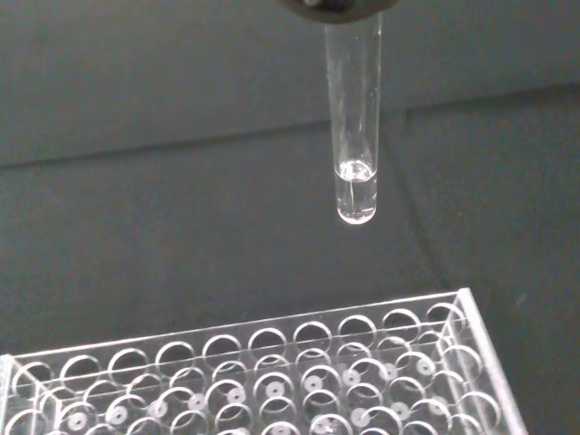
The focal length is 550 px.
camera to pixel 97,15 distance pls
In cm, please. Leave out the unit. 60.2
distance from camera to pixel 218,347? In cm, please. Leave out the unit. 34.5
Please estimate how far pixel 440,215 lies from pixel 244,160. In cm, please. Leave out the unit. 16.7
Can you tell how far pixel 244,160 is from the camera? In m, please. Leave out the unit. 0.467
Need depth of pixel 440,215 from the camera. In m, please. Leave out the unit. 0.427
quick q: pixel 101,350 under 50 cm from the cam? yes
